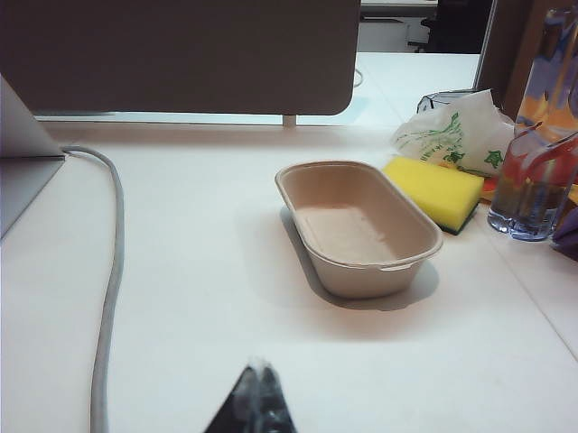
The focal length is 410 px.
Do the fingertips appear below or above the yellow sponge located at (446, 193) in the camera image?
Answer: below
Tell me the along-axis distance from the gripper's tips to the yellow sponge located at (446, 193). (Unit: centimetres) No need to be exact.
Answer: 31 centimetres
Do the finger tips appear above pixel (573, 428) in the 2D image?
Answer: yes
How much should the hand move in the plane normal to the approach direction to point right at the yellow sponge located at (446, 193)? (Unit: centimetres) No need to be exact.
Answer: 16 centimetres right / 12 centimetres down
